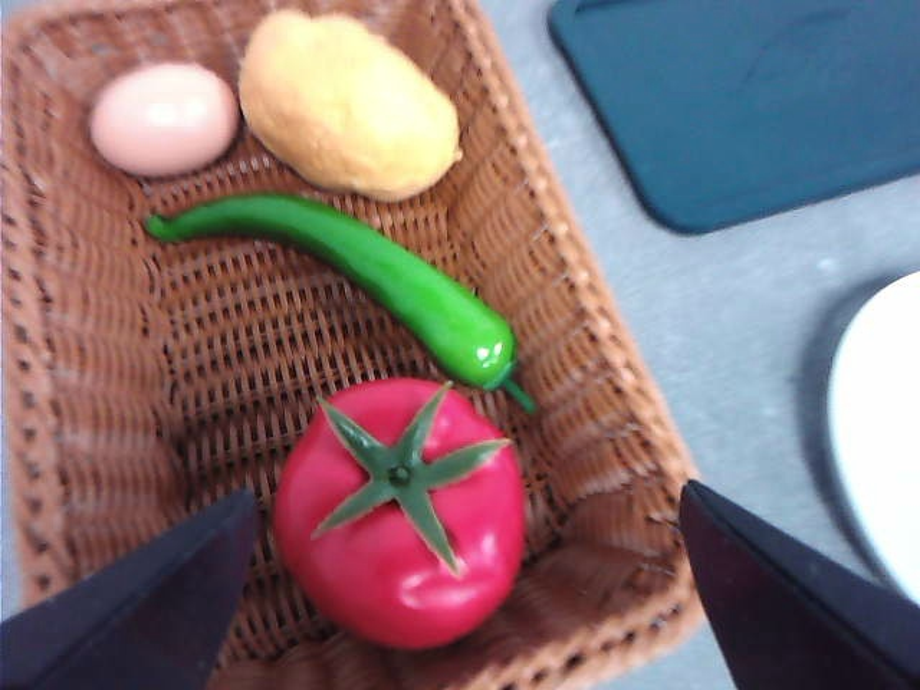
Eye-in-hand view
Q1. Vertical misalignment, gripper frame, to the tomato at (365,546): how much and which way?
A1. down 4.4 centimetres

Q2. How much more forward travel do the fingers need to be level with the tomato at (365,546)?
A2. roughly 4.4 centimetres

Q3. Identify whether the basket at (167,370) is left or right of the gripper in the image.
A3. left

